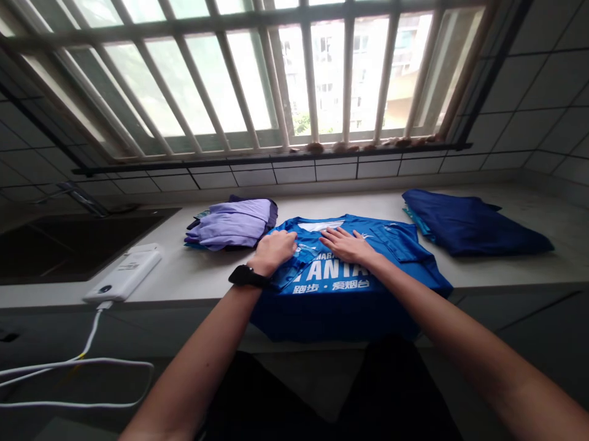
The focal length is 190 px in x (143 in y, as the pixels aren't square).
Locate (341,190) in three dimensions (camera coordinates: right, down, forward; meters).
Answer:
(0.188, -0.158, 0.753)

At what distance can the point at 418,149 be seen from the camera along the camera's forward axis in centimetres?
62.2

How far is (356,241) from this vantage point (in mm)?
433

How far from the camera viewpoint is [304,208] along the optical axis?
64.7 centimetres

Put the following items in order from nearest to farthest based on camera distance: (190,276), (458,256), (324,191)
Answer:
(458,256)
(190,276)
(324,191)

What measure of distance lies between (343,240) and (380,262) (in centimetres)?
11.6

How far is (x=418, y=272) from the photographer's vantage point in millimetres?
354

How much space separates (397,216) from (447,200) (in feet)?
0.430

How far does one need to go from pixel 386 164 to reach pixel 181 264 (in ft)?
2.415

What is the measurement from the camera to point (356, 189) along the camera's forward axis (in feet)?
2.461

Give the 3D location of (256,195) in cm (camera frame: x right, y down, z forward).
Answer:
(-15.1, -12.9, 79.8)

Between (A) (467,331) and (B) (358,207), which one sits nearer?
(A) (467,331)

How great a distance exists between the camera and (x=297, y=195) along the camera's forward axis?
0.779 metres

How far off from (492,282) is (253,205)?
0.583 meters

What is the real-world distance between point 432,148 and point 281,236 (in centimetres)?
64.3

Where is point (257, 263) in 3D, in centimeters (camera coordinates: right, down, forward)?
(-6.0, 9.5, 32.1)

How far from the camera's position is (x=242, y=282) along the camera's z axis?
296mm

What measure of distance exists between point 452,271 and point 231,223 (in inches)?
19.35

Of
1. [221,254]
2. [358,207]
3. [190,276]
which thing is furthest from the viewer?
[358,207]

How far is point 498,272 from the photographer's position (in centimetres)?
34.4

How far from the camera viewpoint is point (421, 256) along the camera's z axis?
14.43 inches

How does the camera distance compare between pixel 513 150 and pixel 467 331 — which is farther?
pixel 513 150

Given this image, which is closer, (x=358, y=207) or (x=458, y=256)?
(x=458, y=256)
